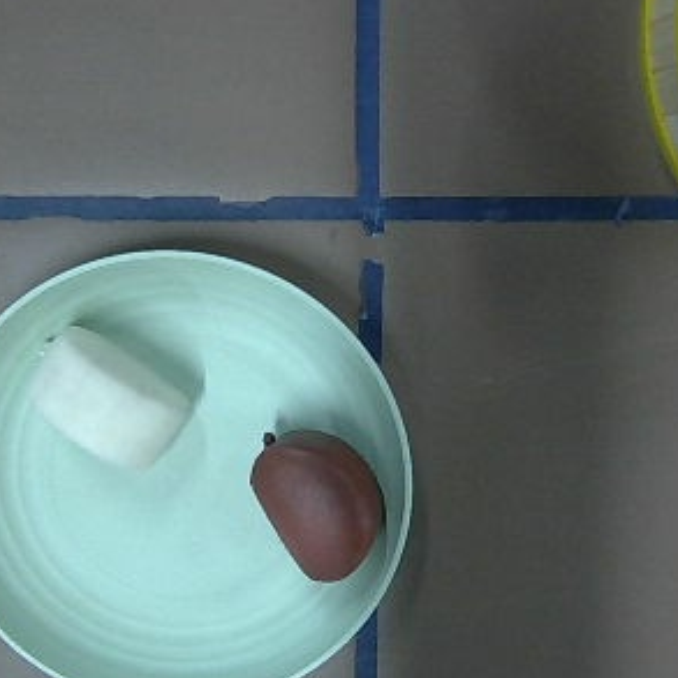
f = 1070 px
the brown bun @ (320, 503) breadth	47 mm
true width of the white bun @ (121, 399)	42 mm
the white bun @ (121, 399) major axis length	63 mm
